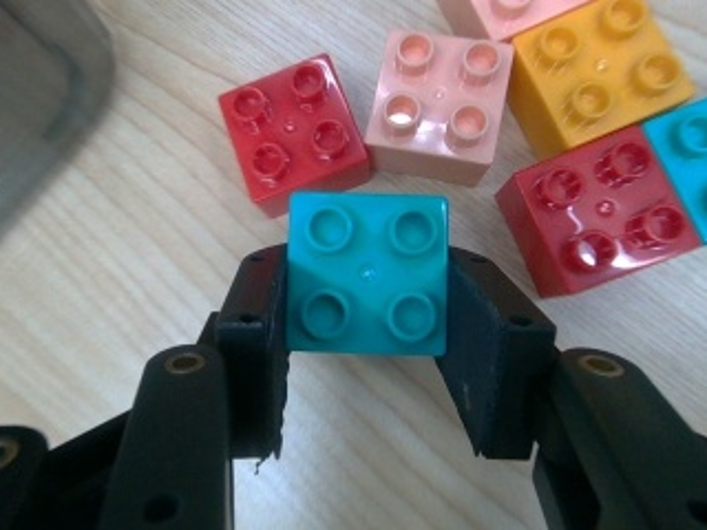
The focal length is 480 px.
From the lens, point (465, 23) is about 13.3cm away.
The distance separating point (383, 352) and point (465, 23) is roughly 9.5cm.
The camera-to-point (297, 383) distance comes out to 13.2cm.
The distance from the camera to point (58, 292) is 13.9cm.
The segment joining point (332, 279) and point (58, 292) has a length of 9.6cm.
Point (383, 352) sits 9.5cm from the camera.
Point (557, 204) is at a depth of 11.4cm.
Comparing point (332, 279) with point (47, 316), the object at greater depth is point (47, 316).
